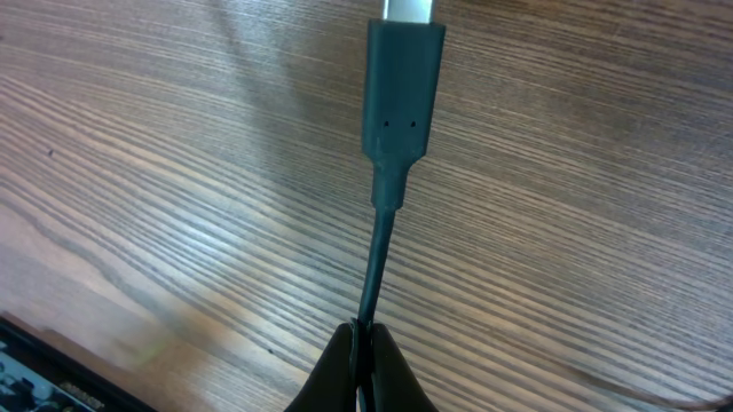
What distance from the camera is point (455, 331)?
0.692 ft

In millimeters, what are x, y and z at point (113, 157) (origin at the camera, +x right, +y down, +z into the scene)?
(-182, -35, 269)

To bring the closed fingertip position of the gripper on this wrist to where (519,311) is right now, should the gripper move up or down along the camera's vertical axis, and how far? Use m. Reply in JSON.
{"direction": "down", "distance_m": 0.022}

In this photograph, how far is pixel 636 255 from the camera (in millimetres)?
174

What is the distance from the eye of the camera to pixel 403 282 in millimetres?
215

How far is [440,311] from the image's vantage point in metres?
0.21

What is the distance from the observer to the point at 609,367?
188 mm

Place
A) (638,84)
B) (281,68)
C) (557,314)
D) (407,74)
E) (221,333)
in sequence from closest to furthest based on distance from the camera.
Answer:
(407,74) < (638,84) < (557,314) < (281,68) < (221,333)

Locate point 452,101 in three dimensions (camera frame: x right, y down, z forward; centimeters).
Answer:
(4.5, -5.2, 18.7)

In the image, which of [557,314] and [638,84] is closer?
[638,84]

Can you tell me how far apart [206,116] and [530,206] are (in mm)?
199

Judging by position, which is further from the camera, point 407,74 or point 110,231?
point 110,231

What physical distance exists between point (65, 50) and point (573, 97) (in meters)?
0.33

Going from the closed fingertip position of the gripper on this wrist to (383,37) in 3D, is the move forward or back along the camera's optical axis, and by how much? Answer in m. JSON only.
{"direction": "back", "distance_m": 0.021}

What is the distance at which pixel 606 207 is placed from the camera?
174 mm

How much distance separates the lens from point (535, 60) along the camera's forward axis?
6.74 inches

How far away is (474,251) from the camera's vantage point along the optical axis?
0.20m

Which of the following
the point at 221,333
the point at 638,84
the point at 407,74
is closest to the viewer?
the point at 407,74

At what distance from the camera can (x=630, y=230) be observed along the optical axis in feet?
0.56

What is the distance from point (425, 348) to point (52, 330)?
0.35 meters

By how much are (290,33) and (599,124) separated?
0.17 m

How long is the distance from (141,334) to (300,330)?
0.15m

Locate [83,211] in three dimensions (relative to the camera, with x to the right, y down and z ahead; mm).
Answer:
(-222, 5, 292)

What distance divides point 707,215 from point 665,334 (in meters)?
0.06

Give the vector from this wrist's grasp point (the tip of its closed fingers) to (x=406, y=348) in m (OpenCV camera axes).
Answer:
(0.026, 0.052, 0.129)

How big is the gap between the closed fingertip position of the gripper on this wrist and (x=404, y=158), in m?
0.05

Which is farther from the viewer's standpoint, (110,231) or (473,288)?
(110,231)
